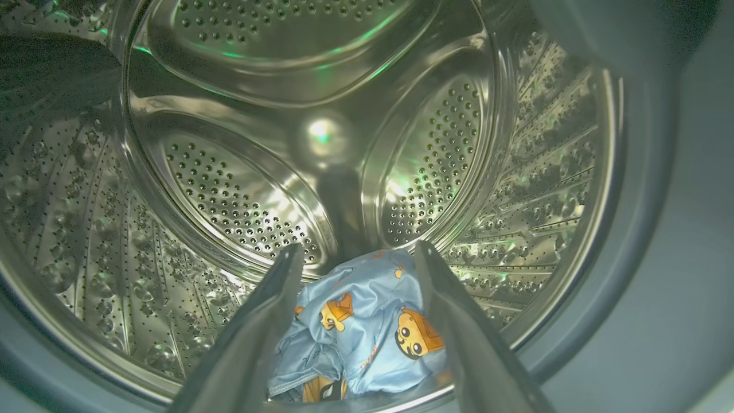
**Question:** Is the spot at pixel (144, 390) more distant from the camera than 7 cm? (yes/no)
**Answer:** yes

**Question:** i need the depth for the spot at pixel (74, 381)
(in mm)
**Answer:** approx. 138 mm

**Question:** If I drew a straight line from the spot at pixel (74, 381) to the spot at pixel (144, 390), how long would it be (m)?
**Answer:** approx. 0.037 m

